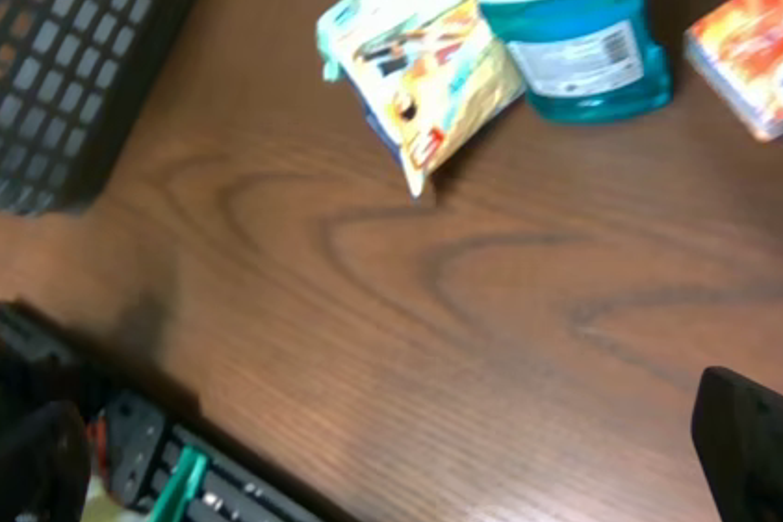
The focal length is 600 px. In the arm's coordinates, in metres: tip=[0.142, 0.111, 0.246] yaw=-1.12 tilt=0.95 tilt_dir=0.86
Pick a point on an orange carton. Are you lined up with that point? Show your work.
Orange carton: at (774, 54)
Going straight down, the gripper lands at: (627, 463)
Error right in the picture: about 0.105 m
Error up in the picture: about 0.186 m
Picture right, in the arm's axes = (cos(yaw), sin(yaw)) = (cos(-1.12), sin(-1.12)) = (0.436, -0.900)
Picture up, in the arm's axes = (-sin(yaw), cos(yaw)) = (0.900, 0.436)
Move = error right * picture right + error up * picture up = 0.105 * (0.436, -0.900) + 0.186 * (0.900, 0.436) = (0.213, -0.013) m
Target = tip + move = (0.142, 0.111) + (0.213, -0.013) = (0.355, 0.098) m
Length of the move = sqrt(0.213^2 + (-0.013)^2) = 0.213 m
Lined up (within 0.02 m)? 0.213 >= 0.02, so no
